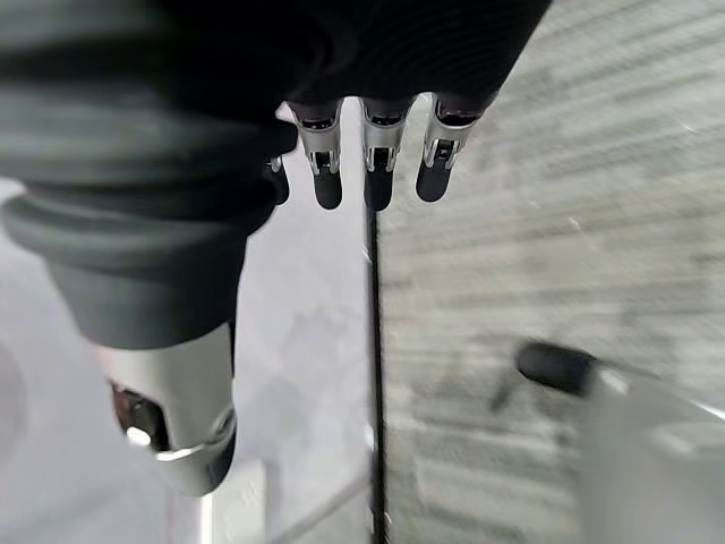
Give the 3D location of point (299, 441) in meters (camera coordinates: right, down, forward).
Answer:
(-0.065, 0.222, 0.522)

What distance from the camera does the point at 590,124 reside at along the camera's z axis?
0.587m

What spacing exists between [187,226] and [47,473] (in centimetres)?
33.4

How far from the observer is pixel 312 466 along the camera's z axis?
0.542 meters

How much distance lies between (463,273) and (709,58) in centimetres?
46.6

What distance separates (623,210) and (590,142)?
0.126 metres

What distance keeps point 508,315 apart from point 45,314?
618 mm

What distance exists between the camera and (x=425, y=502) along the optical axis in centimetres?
67.7

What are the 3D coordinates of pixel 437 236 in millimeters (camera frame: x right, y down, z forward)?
(186, -105, 714)

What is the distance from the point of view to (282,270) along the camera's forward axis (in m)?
0.502

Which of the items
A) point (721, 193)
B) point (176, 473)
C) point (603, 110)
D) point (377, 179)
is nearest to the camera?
point (176, 473)

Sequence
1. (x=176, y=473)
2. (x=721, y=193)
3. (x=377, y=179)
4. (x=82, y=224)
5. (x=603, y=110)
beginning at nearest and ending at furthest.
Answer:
(x=82, y=224) → (x=176, y=473) → (x=377, y=179) → (x=721, y=193) → (x=603, y=110)

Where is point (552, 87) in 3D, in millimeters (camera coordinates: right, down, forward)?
(362, -350, 627)

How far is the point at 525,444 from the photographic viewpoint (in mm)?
583

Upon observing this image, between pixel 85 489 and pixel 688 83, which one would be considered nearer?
pixel 85 489

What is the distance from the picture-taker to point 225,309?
0.233ft

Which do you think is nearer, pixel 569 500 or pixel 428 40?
pixel 428 40

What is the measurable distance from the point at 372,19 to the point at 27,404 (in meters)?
0.343

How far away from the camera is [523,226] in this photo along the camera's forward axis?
622 millimetres

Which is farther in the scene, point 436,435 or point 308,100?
point 436,435

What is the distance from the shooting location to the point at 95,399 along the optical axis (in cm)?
30.5

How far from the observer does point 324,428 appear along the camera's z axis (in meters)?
0.572

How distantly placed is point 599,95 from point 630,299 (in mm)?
335
